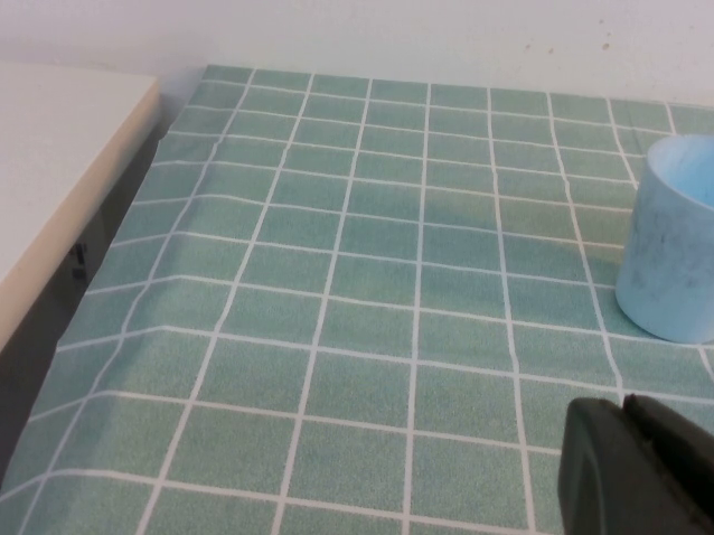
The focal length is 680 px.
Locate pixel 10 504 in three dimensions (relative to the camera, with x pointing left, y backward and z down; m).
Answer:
(0.131, -0.258, 0.089)

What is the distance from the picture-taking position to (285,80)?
571 millimetres

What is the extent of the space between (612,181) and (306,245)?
229 millimetres

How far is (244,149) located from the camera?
478mm

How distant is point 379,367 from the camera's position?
325 millimetres

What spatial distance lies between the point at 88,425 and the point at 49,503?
37 mm

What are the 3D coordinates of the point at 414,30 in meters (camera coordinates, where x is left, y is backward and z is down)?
(-0.047, -0.561, -0.194)

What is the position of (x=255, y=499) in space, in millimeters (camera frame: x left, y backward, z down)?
(39, -266, 91)

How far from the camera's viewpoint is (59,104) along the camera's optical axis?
0.51 m

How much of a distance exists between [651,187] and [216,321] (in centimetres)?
21.9

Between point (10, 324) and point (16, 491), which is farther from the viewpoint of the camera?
point (10, 324)

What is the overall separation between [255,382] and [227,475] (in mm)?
50

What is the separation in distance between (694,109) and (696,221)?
1.081ft

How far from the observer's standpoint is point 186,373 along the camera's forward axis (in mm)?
314

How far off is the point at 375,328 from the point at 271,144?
0.20 meters

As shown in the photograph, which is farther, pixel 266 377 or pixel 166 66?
pixel 166 66

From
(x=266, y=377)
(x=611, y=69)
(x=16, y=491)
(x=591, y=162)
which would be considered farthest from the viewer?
(x=611, y=69)

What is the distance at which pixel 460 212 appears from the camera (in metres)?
0.44

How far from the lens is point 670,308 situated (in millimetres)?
339

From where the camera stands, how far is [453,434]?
298 mm

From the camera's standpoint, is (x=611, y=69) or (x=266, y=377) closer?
(x=266, y=377)

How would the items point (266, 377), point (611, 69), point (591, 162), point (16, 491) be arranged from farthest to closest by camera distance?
point (611, 69)
point (591, 162)
point (266, 377)
point (16, 491)

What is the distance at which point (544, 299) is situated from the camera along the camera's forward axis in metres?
0.38
